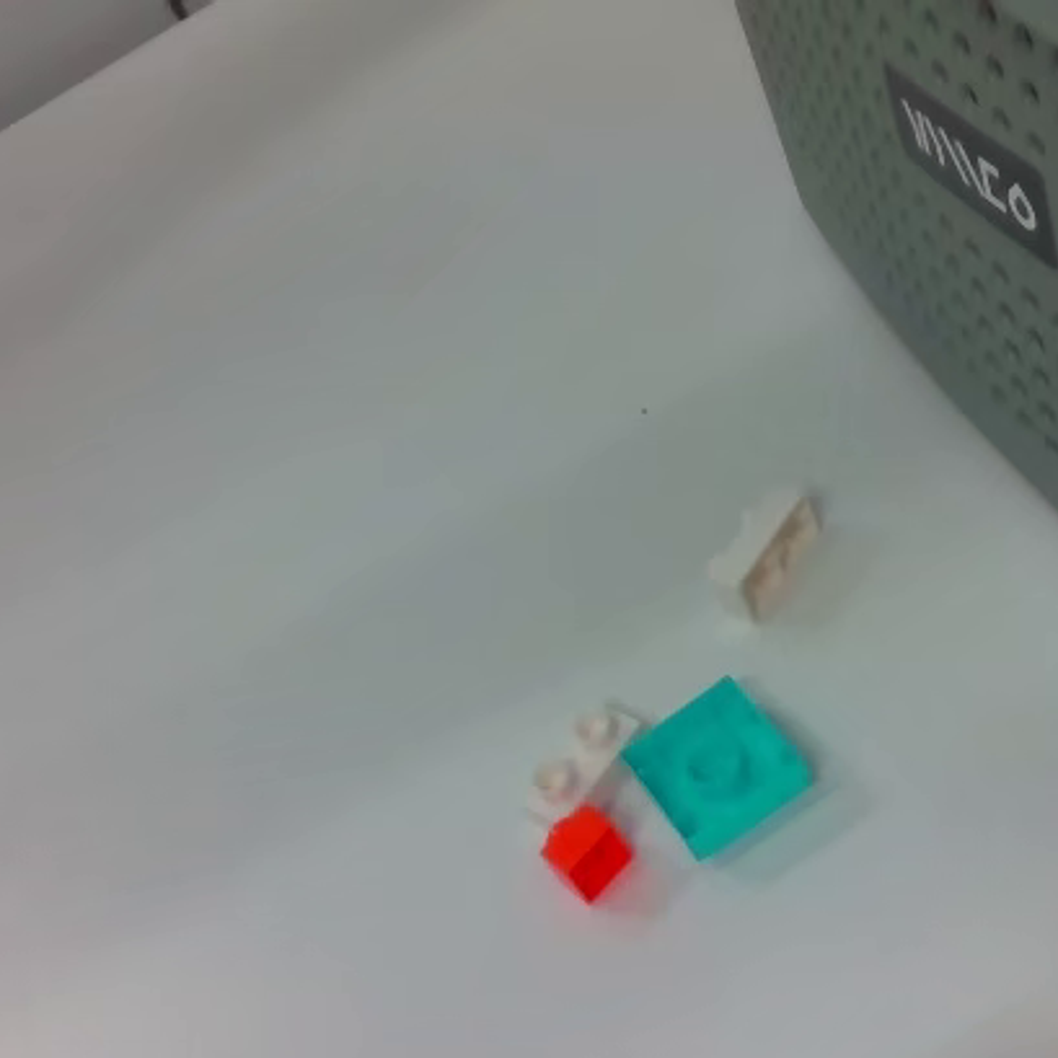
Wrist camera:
Pick the farther one: the white block at [580, 756] or the worktop.
(1) the worktop
(2) the white block
Answer: 1
Pick the farther one: the teal block at [717, 766] or the black label.
(1) the teal block
(2) the black label
Answer: 1
how far is it the black label at [971, 166] to the red block at [585, 854]
(1) 2 in
(2) 6 in
(3) 3 in
(4) 4 in
Answer: 2
The red block at [585, 854] is how far from the camera?
(1) 7 in
(2) 27 in
(3) 13 in
Answer: 3
